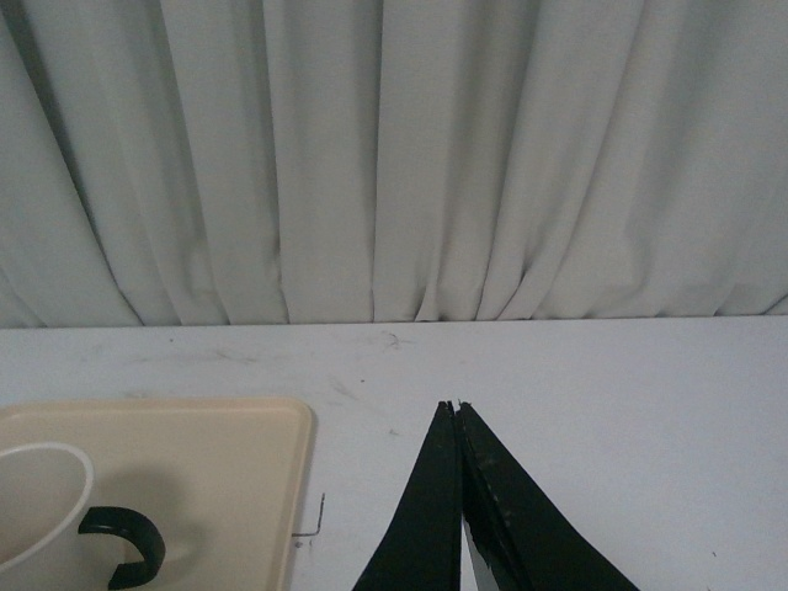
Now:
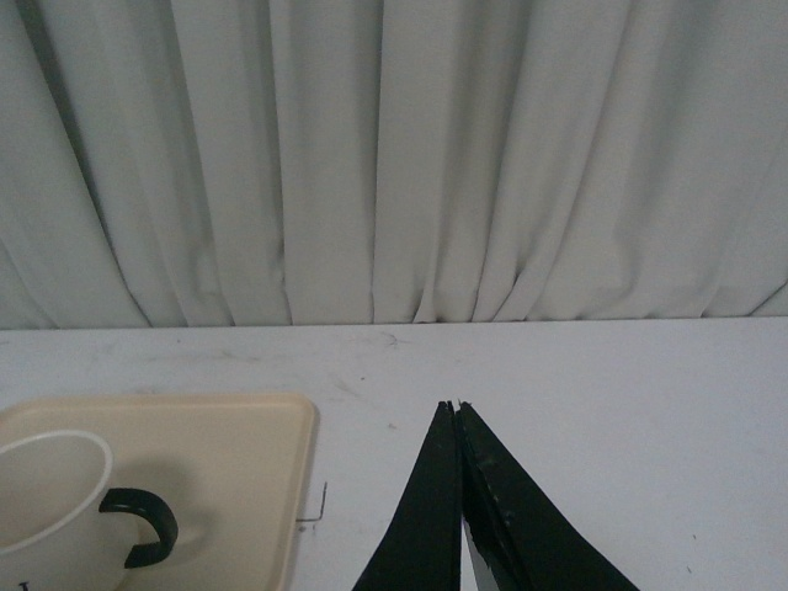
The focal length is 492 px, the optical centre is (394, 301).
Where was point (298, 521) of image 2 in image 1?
[294, 536]
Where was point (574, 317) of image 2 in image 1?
[582, 315]
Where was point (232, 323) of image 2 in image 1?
[227, 321]
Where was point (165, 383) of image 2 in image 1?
[156, 386]
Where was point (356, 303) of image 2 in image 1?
[356, 301]
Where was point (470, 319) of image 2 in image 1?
[475, 318]
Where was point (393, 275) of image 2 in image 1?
[394, 272]
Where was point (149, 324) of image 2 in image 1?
[141, 322]
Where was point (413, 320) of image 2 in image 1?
[414, 319]
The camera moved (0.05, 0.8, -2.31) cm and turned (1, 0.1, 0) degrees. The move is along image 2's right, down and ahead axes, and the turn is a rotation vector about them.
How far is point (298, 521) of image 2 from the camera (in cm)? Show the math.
Match in image 1: (294, 536)
Lens distortion: small
Without the rotation = (294, 536) rotated by (-1, -0.1, 0) degrees = (292, 547)
Shift in y = 547 - 521 = 26 px
Pixels from centre = 547 - 301 = 246 px
Depth = (focal length × move down - pixels from centre × move ahead) / shift = (492 × 0.8 - 246 × (-2.31)) / 26 = (393.6 - (-568.26)) / 26 = 961.86 / 26 = 37.0 cm
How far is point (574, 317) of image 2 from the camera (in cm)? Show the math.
Match in image 1: (582, 315)
Lens distortion: small
Without the rotation = (582, 315) rotated by (-1, -0.1, 0) degrees = (581, 324)
Shift in x = 581 - 574 = 7 px, too small to triangulate
Depth by eye ≈ 61.3 cm
